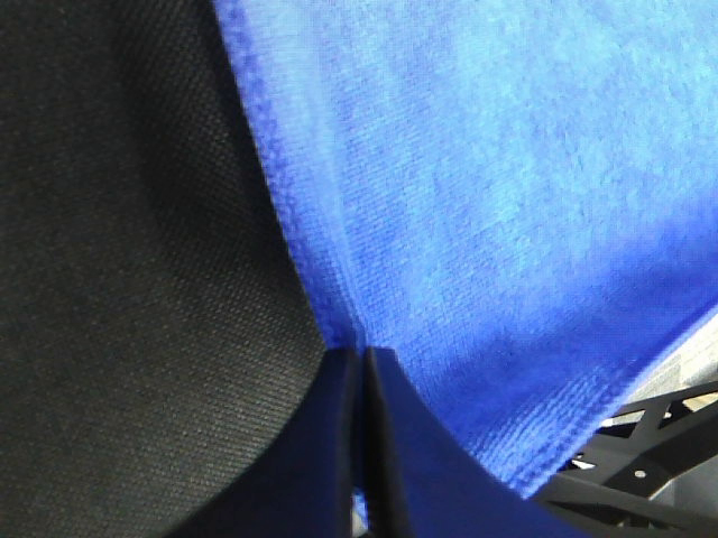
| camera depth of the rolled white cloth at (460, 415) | not in frame |
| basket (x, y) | not in view |
